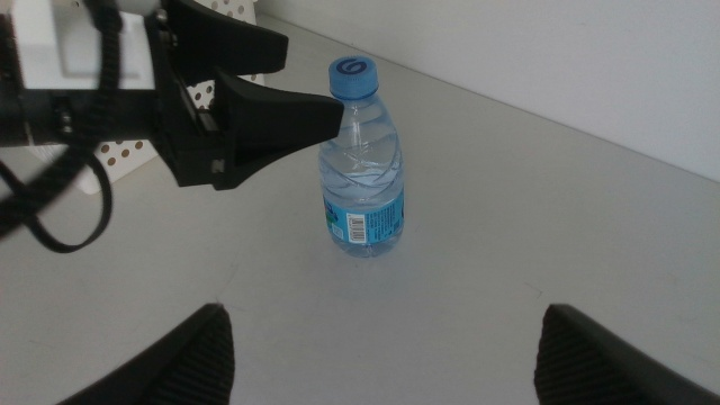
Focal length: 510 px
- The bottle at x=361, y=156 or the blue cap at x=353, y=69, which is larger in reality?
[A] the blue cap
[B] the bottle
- [B]
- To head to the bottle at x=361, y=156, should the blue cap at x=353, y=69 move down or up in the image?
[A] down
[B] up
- [A]
